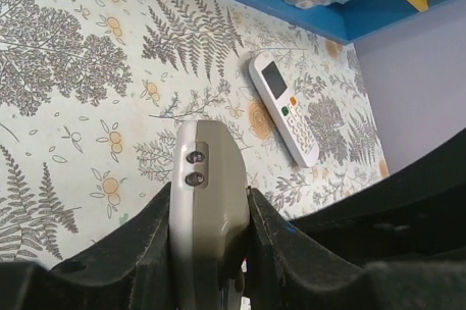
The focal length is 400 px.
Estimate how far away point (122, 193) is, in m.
0.290
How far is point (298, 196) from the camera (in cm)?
47.2
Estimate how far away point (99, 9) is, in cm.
31.3
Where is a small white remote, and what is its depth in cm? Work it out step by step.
Location: (279, 98)
Edges: (257, 55), (314, 164)
Span in pixels = √((314 − 257)² + (164 − 55)²) = 123 px
True span ≈ 14.5 cm
Distance from the camera = focal length × true span / span in pixels = 400 × 14.5 / 123 = 47.2 cm
